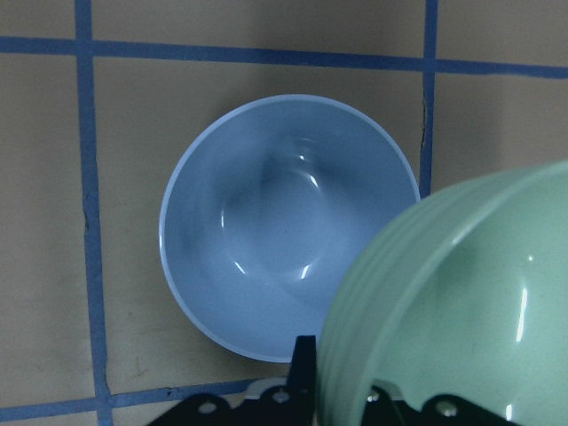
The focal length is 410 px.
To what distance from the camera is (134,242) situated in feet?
0.92

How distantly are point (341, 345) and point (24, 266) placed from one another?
0.24 m

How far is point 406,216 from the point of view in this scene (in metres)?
0.14

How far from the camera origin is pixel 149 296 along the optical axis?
0.29 metres

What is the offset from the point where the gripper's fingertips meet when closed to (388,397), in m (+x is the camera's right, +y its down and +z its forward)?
(0.016, -0.007, -0.046)

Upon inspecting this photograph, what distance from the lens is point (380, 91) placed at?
0.30 meters

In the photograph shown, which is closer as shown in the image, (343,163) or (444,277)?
(444,277)

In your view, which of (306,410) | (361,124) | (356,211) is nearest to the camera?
(306,410)

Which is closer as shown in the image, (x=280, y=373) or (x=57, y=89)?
(x=57, y=89)

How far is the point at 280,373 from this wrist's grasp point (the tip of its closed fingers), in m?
0.17

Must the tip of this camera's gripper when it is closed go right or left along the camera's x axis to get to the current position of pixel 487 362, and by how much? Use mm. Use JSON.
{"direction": "right", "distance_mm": 76}

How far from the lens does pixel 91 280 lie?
0.910 feet

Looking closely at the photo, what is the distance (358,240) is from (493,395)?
12.7 centimetres

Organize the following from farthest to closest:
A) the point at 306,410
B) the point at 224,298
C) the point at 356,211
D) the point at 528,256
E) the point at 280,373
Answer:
the point at 280,373, the point at 356,211, the point at 224,298, the point at 528,256, the point at 306,410

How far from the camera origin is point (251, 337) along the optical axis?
0.24 metres

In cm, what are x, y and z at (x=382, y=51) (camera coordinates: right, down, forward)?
(7.0, -11.8, 29.8)

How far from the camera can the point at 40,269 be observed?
0.27m

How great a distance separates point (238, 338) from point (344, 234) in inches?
4.14

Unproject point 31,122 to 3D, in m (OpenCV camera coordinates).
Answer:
(-0.160, -0.058, 0.258)

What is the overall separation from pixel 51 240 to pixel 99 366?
0.09 metres

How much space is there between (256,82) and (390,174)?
111 millimetres

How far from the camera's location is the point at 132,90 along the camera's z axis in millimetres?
267

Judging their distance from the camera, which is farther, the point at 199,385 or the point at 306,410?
the point at 199,385

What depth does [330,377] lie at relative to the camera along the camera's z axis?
0.12 metres

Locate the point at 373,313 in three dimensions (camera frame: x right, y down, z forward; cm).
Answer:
(2.3, 2.7, 11.0)

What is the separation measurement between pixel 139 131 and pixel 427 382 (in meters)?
0.22

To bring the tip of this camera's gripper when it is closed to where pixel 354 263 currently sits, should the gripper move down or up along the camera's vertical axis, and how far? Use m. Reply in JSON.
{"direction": "up", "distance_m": 0.041}
